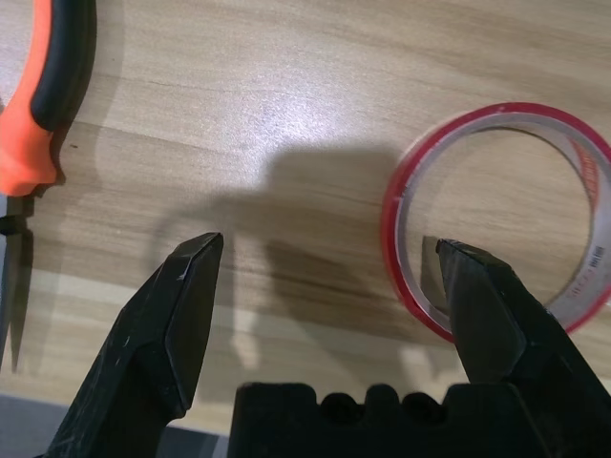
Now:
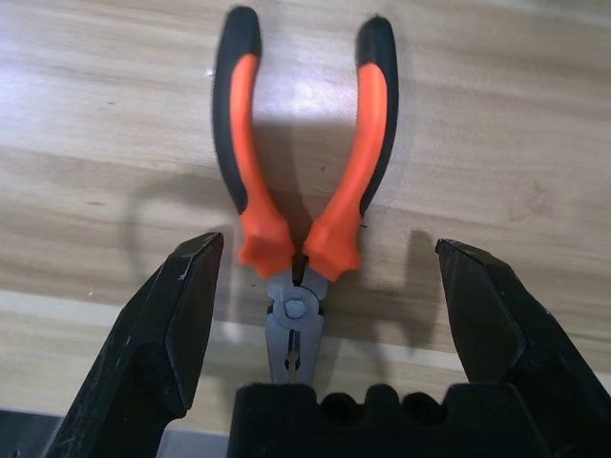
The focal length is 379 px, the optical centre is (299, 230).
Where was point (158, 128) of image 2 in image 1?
out of view
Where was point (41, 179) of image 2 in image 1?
out of view
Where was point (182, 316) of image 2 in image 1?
on the gripper
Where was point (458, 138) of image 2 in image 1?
[174, 53]
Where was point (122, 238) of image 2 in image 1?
out of view
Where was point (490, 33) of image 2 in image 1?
out of view
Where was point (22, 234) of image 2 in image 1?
out of view
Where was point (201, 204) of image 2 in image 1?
out of view
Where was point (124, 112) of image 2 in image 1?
out of view
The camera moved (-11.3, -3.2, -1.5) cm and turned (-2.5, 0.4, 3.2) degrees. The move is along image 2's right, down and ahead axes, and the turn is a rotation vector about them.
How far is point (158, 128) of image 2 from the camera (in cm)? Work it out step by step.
Match in image 1: out of view, so can't triangulate
Estimated depth ≈ 14.5 cm
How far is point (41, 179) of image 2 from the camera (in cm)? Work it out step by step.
Match in image 1: out of view, so can't triangulate
Estimated depth ≈ 14.7 cm
